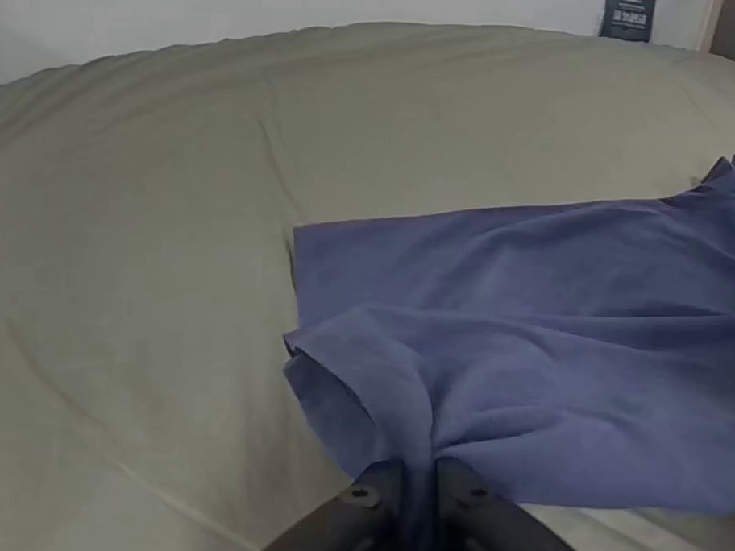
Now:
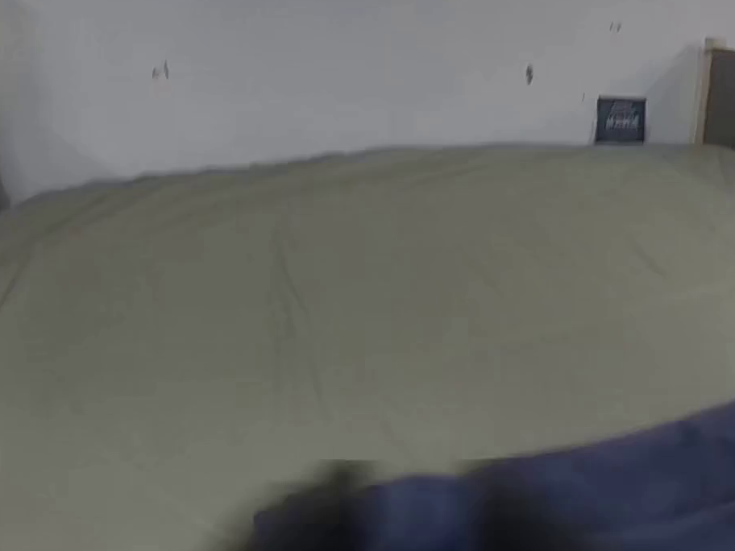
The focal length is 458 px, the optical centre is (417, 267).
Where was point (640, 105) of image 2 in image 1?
[649, 3]
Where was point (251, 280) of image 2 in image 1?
[240, 185]
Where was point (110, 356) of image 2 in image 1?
[76, 297]
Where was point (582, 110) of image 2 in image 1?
[589, 1]
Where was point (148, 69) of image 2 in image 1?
out of view
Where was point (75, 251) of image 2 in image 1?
[25, 158]
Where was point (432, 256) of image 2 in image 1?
[454, 158]
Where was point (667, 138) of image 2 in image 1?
[674, 42]
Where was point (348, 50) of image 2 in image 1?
out of view
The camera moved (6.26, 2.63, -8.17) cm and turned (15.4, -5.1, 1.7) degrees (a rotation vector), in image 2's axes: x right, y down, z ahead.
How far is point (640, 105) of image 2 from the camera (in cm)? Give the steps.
In image 1: (649, 3)
Lens distortion: too large to triangulate
Estimated depth ~ 123.7 cm
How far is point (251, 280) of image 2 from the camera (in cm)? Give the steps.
In image 1: (240, 185)
Lens distortion: too large to triangulate
Estimated depth ~ 53.0 cm
